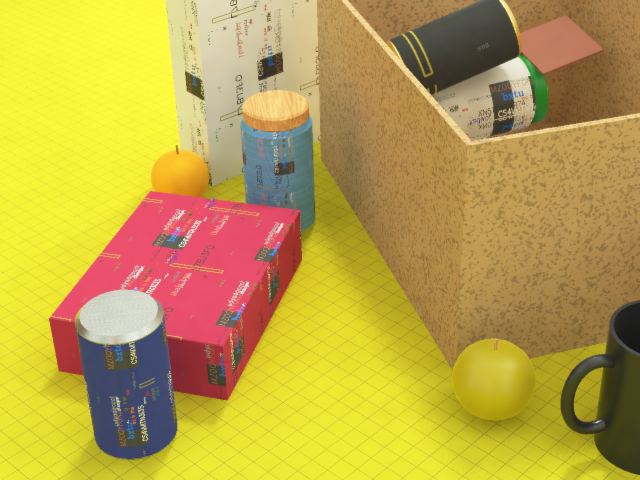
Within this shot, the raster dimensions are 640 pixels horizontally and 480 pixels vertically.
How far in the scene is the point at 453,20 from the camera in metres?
1.11

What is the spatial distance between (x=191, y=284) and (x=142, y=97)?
51.1 centimetres

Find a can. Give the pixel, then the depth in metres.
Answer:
(459,44), 1.106 metres

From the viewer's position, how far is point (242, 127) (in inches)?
43.88

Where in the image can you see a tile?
[557, 45]

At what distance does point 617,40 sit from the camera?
119.9 cm

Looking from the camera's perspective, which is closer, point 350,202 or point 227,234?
point 227,234

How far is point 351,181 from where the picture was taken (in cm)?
119.0

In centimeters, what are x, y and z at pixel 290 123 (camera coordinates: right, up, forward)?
(-2.8, 11.1, 109.3)

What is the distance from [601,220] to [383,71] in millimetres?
235

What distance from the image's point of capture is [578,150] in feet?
2.92

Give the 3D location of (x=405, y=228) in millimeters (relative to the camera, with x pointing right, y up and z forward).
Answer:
(77, 10, 1039)

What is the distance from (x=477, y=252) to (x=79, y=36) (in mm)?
891

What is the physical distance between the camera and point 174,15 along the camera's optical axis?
3.866 ft

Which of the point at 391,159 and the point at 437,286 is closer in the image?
the point at 437,286

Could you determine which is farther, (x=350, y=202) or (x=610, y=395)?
(x=350, y=202)

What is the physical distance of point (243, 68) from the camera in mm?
1212

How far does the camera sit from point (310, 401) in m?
0.95

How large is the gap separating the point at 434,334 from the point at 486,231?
5.64 inches
